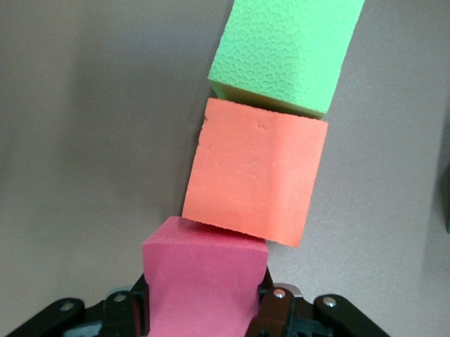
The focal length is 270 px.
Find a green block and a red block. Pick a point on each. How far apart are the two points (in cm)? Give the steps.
Green block: at (288, 50), depth ≈ 13.0 cm
Red block: at (204, 288), depth ≈ 12.1 cm
Offset in the image plane ≈ 11.8 cm
Depth offset = 13.0 - 12.1 = 0.9 cm
Total distance = √(offset in the image plane² + depth offset²) = √(11.8² + 0.9²) = 11.8 cm
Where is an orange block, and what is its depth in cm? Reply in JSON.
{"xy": [256, 180], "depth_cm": 13.0}
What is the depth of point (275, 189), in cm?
12.9
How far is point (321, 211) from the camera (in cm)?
18.3
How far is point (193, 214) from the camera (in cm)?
13.3
